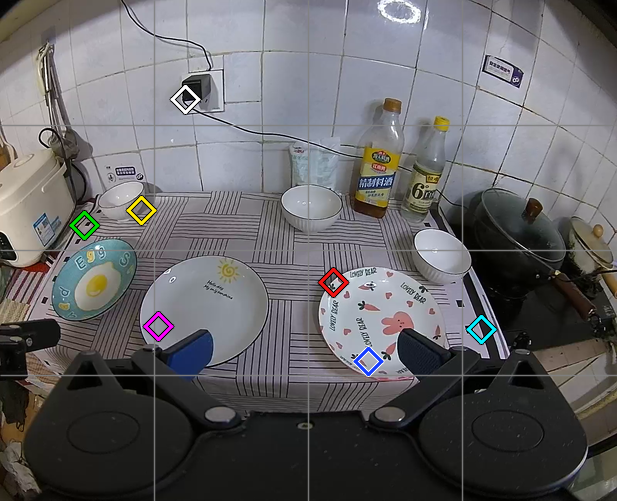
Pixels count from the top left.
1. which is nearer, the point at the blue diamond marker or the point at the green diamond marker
point at the blue diamond marker
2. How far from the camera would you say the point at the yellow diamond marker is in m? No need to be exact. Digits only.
0.60
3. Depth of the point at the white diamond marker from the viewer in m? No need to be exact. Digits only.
0.43
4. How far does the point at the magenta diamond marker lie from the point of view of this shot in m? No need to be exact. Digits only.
0.39
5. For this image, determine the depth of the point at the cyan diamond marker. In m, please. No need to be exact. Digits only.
0.43
